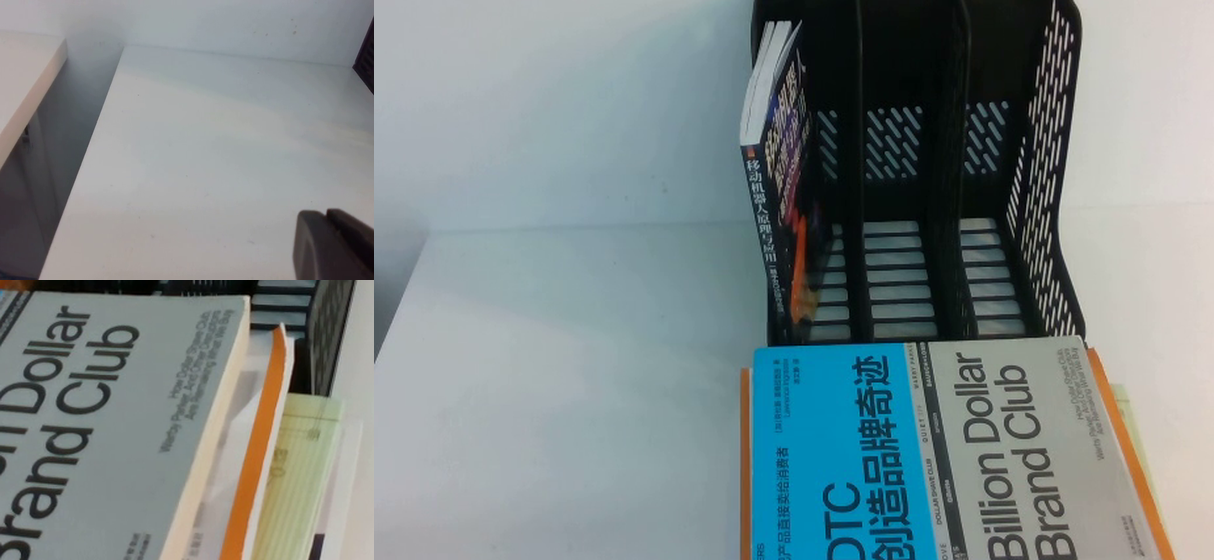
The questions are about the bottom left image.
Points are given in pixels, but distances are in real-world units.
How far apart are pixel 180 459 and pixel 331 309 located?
21.6 centimetres

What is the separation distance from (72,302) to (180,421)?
105 mm

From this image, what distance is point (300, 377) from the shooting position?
39.4 cm

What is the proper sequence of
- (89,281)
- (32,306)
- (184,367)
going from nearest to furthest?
(184,367) < (32,306) < (89,281)

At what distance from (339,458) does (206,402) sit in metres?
0.113

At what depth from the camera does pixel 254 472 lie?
0.297 meters

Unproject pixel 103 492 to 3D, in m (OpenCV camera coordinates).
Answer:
(-0.031, 0.027, 0.272)

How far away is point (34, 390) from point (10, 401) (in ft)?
0.036

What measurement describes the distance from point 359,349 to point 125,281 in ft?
0.570

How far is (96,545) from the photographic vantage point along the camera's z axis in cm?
25.4

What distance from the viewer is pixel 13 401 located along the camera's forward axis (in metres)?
0.318

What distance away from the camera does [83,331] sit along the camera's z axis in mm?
347

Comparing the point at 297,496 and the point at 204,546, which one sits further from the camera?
the point at 297,496

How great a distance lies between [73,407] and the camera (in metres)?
0.309

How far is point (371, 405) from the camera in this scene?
1.542ft

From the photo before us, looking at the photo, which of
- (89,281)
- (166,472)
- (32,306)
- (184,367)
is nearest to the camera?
(166,472)

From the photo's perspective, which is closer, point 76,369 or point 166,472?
point 166,472

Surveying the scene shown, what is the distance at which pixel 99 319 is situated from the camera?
13.83 inches

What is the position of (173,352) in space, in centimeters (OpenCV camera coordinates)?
(-0.6, -2.9, 32.5)

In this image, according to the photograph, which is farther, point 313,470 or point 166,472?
point 313,470

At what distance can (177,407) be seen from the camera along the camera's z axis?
29.9 centimetres

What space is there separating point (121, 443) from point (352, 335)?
280 millimetres

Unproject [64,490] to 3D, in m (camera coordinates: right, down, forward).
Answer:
(-0.045, 0.026, 0.276)
